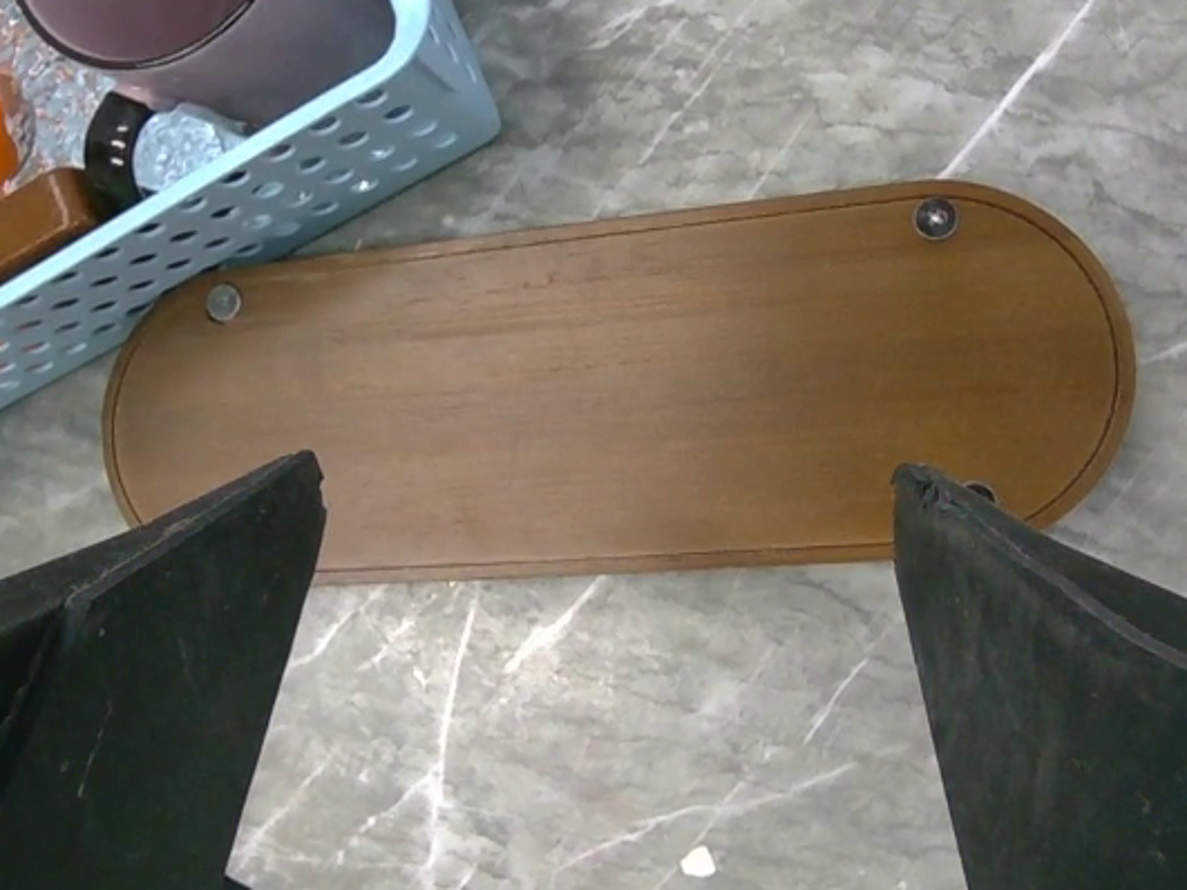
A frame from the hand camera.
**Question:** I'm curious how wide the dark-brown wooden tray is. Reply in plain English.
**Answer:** It measures about 10.3 centimeters.

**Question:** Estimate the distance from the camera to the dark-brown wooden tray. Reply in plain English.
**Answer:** The depth is 28.1 centimeters.

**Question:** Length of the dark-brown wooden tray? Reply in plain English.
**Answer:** It's 31.0 centimeters long.

